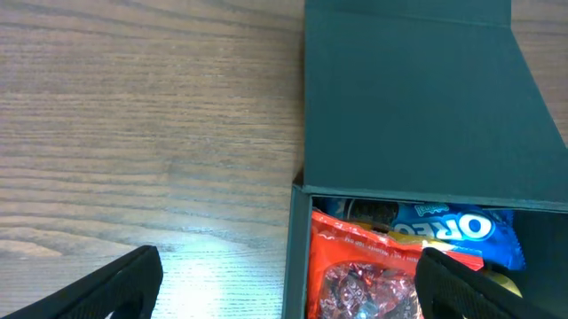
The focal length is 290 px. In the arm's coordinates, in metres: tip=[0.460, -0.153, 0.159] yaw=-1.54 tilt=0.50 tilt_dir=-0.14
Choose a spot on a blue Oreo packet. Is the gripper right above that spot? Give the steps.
Blue Oreo packet: pixel (444, 225)
Where the gripper would land: (268, 204)
Error right in the picture ≈ 0.139 m
Error up in the picture ≈ -0.012 m
Picture right, in the arm's axes = (cos(yaw), sin(yaw)) = (cos(-1.54), sin(-1.54)) = (0.031, -1.000)
Picture up, in the arm's axes = (-sin(yaw), cos(yaw)) = (1.000, 0.031)
Move = error right × picture right + error up × picture up = 0.139 × (0.031, -1.000) + (-0.012) × (1.000, 0.031) = (-0.008, -0.139) m
Goal = tip + move = (0.460, -0.153) + (-0.008, -0.139) = (0.452, -0.292) m
Length of the move = √((-0.008)² + (-0.139)²) = 0.139 m
Lined up (within 0.02 m)? 0.139 ≥ 0.02, so no
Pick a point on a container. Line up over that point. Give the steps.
Container: pixel (408, 105)
Where the gripper would land: (268, 204)
Error right in the picture ≈ 0.104 m
Error up in the picture ≈ 0.081 m
Picture right, in the arm's axes = (cos(yaw), sin(yaw)) = (cos(-1.54), sin(-1.54)) = (0.031, -1.000)
Picture up, in the arm's axes = (-sin(yaw), cos(yaw)) = (1.000, 0.031)
Move = error right × picture right + error up × picture up = 0.104 × (0.031, -1.000) + 0.081 × (1.000, 0.031) = (0.084, -0.101) m
Goal = tip + move = (0.460, -0.153) + (0.084, -0.101) = (0.544, -0.254) m
Length of the move = √(0.084² + (-0.101)²) = 0.131 m
Lined up to begin with (within 0.02 m)? 0.131 ≥ 0.02, so no
